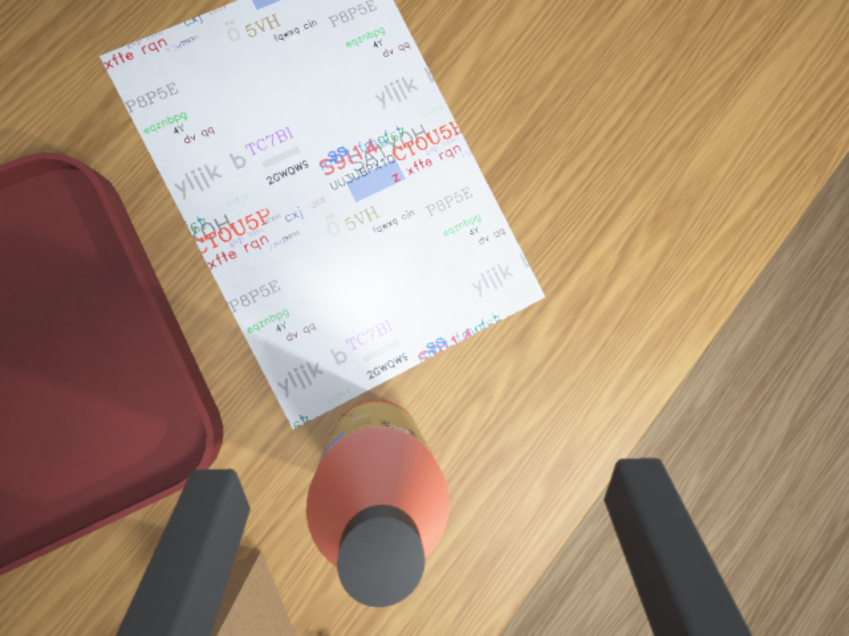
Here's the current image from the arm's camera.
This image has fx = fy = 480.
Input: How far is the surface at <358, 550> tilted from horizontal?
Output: 0 degrees.
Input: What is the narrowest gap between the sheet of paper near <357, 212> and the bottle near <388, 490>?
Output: 0.2 in.
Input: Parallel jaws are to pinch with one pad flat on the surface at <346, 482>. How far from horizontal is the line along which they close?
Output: 28 degrees.
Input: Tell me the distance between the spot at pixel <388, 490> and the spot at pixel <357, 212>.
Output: 8.7 in.
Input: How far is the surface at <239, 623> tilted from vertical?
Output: 0 degrees.
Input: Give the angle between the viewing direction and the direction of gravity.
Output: 7 degrees.
